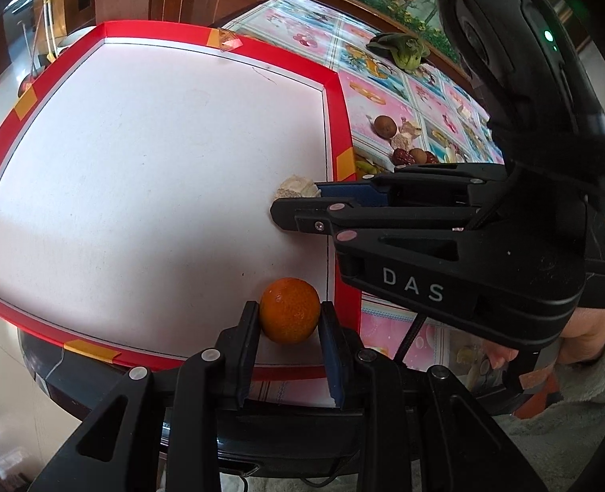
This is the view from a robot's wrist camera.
**Question:** Compare the depth of the surface at (330, 384) and the surface at (141, 126). Which is farther?
**Answer:** surface at (141, 126)

**Question:** Work out how far the surface at (219, 207) is from the camera's viewpoint. Report lengths in cm.
**Answer:** 13.3

**Question:** The surface at (482, 208) and the surface at (183, 198): which of them is farther from the lens?
**Answer:** surface at (183, 198)

**Question:** I'd like the distance from the camera to the surface at (276, 383). Report lengths in cm.
**Answer:** 12.1

